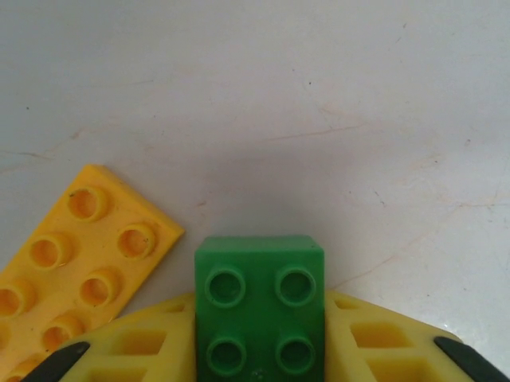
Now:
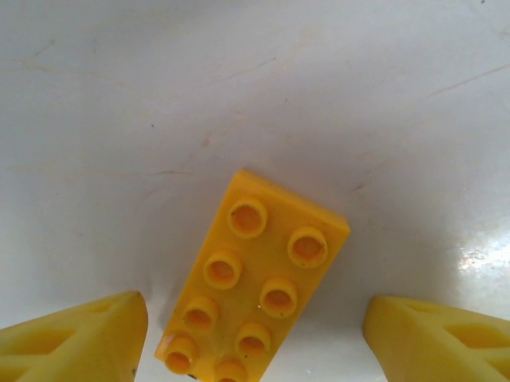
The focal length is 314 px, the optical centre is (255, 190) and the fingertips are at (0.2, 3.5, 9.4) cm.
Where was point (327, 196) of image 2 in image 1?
[173, 206]
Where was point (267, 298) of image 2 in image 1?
[84, 286]
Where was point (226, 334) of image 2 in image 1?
[32, 322]
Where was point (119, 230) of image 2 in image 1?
out of view
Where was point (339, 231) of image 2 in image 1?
[168, 234]
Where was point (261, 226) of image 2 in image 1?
[96, 213]
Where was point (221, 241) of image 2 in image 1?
[55, 222]
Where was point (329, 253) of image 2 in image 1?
[153, 250]
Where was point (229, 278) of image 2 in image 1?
[52, 260]
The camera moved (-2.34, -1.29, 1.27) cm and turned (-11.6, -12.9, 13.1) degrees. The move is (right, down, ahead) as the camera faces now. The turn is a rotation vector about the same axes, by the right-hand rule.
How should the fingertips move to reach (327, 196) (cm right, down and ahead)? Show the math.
Match in image 1: (173, 206)
Lens distortion: small
With the camera's turn undone = (173, 206) rotated by (11.6, 12.9, -13.1) degrees = (243, 153)
Parallax in x = 243 - 327 = -84 px
Pixels from centre = 243 - 255 = -12 px
Depth = (focal length × move right - pixels from centre × move ahead) / parallax = (314 × (-2.34) - (-12) × 1.27) / (-84) = (-734.76 - (-15.24)) / (-84) = -719.52 / (-84) = 8.6 cm
Right of the camera = (x - centre x) × depth / focal length = (327 - 255) × 8.6 / 314 = 2.0 cm
Down from the camera = (y - centre y) × depth / focal length = (196 - 190) × 8.6 / 314 = 0.2 cm
From the fingertips = (right, down, depth) - fingertips = (2.0, 0.2, 8.6) - (0.2, 3.5, 9.4) = (1.8, -3.3, -0.8) cm
Would the fingertips close on that exact spot? no
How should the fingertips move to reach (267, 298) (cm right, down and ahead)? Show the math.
Match in image 1: (84, 286)
Lens distortion: small
With the camera's turn undone = (84, 286) rotated by (11.6, 12.9, -13.1) degrees = (188, 239)
Parallax in x = 188 - 267 = -79 px
Pixels from centre = 188 - 255 = -67 px
Depth = (focal length × move right - pixels from centre × move ahead) / parallax = (314 × (-2.34) - (-67) × 1.27) / (-79) = (-734.76 - (-85.09)) / (-79) = -649.67 / (-79) = 8.2 cm
Right of the camera = (x - centre x) × depth / focal length = (267 - 255) × 8.2 / 314 = 0.3 cm
Down from the camera = (y - centre y) × depth / focal length = (298 - 190) × 8.2 / 314 = 2.8 cm
From the fingertips = (right, down, depth) - fingertips = (0.3, 2.8, 8.2) - (0.2, 3.5, 9.4) = (0.1, -0.7, -1.2) cm
Would the fingertips close on that exact spot? maybe
